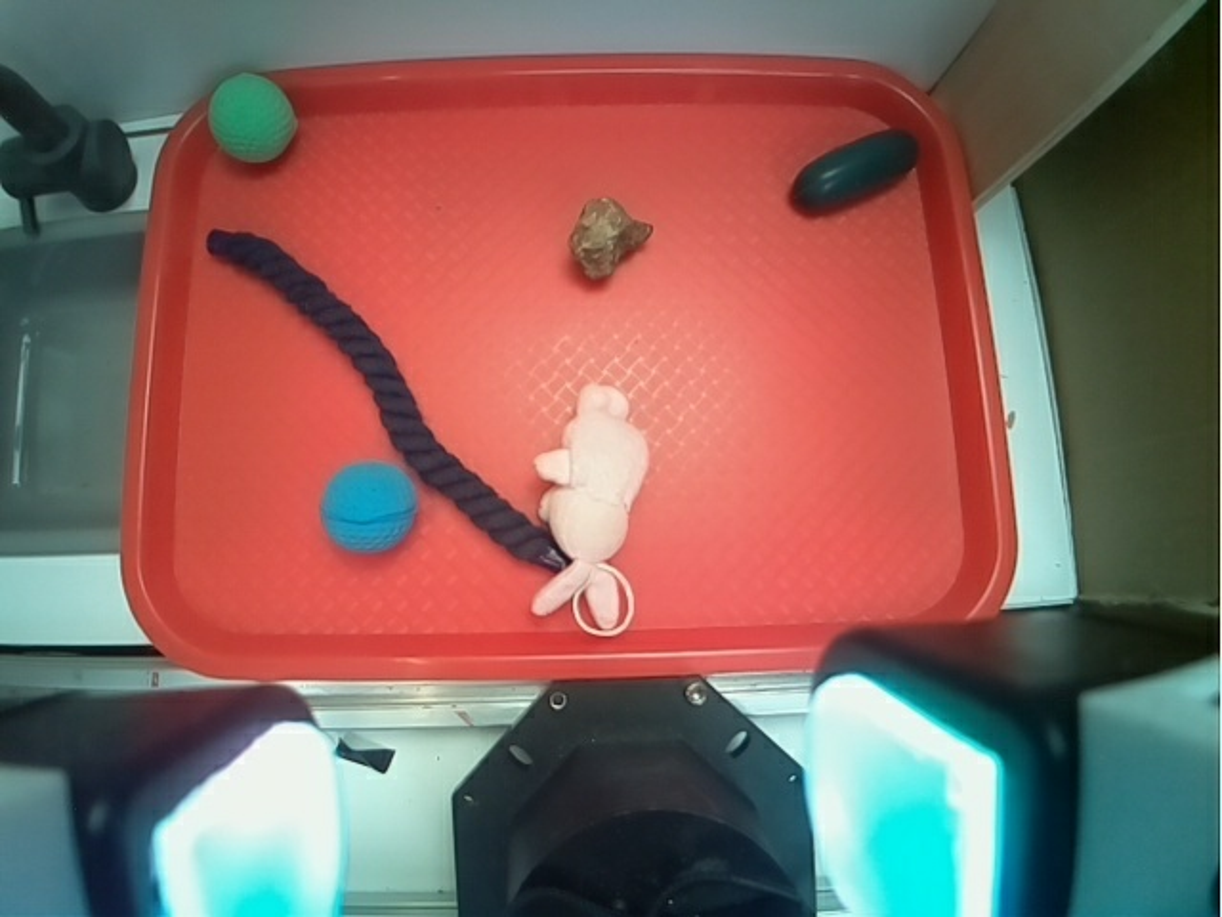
distance from camera to the red tray seen at (804, 478) (inches): 11.8
width across the red tray seen at (804, 478) (inches): 16.1
